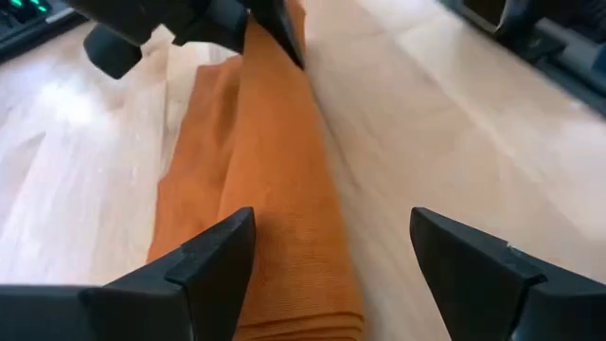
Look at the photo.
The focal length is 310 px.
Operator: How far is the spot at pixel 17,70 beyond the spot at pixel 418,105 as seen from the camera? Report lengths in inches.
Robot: 11.1 inches.
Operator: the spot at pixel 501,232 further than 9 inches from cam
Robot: No.
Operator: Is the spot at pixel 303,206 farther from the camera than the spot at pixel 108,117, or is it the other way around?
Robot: The spot at pixel 108,117.
